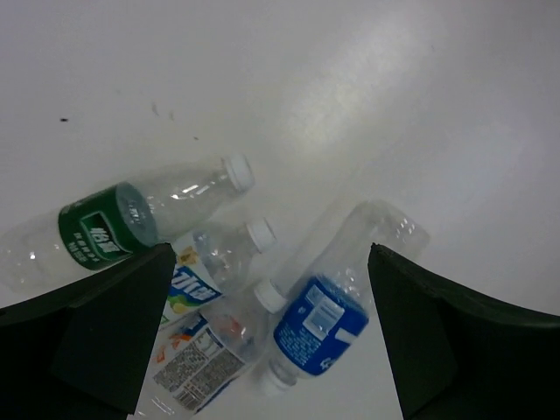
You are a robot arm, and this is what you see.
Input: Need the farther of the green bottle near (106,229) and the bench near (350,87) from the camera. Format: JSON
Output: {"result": "bench"}
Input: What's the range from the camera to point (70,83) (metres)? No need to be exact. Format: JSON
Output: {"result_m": 0.32}
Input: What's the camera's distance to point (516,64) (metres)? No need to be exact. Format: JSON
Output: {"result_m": 0.33}
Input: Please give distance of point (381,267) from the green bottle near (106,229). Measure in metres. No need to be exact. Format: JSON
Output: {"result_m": 0.23}
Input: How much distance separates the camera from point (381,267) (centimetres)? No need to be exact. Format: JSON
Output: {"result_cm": 13}
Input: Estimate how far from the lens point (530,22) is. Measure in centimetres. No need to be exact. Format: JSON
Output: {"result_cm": 33}
